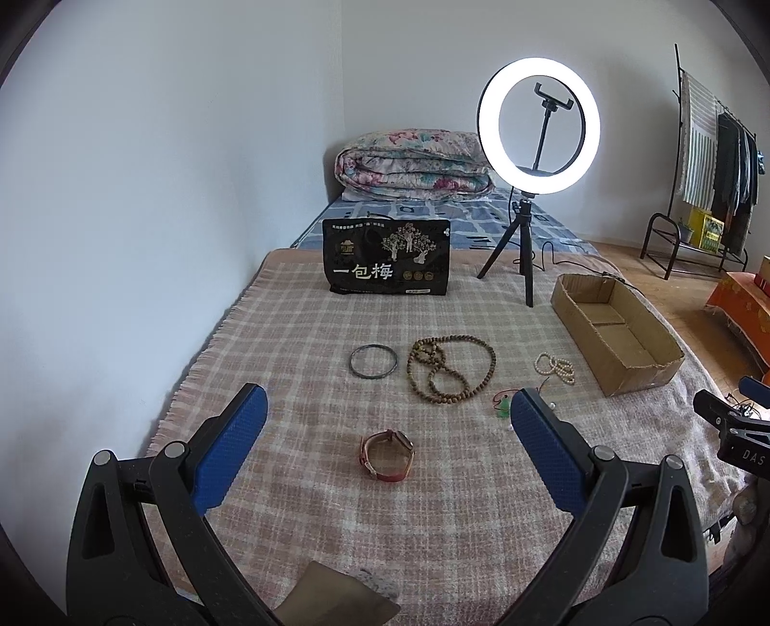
In terms of distance to the camera, between the green pendant and the plaid blanket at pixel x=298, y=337 the larger belongs to the plaid blanket.
From the camera's viewpoint, the closer of the black snack bag and the red watch is the red watch.
Measured across, the black snack bag comes to 14 centimetres.
In the real world, the longest dimension of the black snack bag is about 24 centimetres.
The 3D distance between the red watch at pixel x=387, y=455 and the plaid blanket comes to 25 centimetres.
